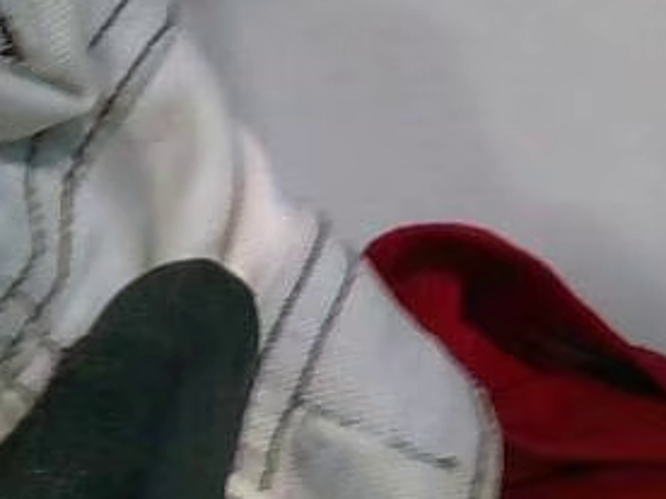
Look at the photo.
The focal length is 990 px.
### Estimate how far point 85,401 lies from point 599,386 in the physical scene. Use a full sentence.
Between point 599,386 and point 85,401, the distance is 11.2 centimetres.

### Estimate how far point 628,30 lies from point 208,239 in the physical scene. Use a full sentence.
Between point 208,239 and point 628,30, the distance is 15.3 centimetres.

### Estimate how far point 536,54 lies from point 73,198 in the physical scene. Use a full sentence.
Between point 73,198 and point 536,54, the distance is 14.7 centimetres.

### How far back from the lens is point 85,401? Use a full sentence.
Along the camera's viewing axis, point 85,401 is 7.4 centimetres out.

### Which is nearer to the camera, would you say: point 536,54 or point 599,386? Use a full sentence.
Of point 536,54 and point 599,386, the one in front from the camera's view is point 599,386.

